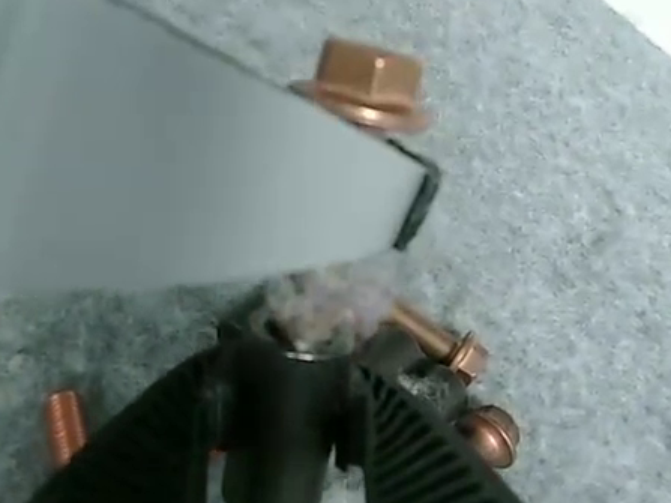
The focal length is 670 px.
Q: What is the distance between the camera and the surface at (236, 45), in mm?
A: The surface at (236, 45) sits about 287 millimetres away.
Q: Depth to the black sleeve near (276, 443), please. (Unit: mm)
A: The black sleeve near (276, 443) sits about 114 millimetres away.
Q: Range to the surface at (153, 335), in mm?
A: I'd estimate 199 millimetres.
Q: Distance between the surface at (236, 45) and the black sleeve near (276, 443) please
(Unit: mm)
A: Estimated: 214 millimetres.
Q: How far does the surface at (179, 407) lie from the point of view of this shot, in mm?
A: Roughly 105 millimetres from the viewpoint.
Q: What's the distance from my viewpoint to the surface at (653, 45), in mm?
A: It's 433 millimetres away.
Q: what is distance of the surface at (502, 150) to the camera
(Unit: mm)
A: 312 millimetres or so.
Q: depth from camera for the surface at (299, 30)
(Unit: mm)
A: Roughly 310 millimetres.
